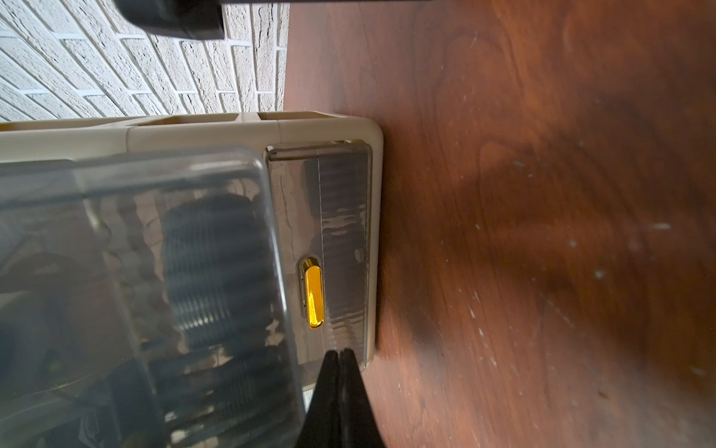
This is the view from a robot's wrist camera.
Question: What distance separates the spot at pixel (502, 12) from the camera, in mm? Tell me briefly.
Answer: Around 82 mm.

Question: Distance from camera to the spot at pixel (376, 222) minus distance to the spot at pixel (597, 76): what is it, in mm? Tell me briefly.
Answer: Around 100 mm deeper.

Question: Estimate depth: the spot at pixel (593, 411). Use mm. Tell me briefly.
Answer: Around 76 mm.

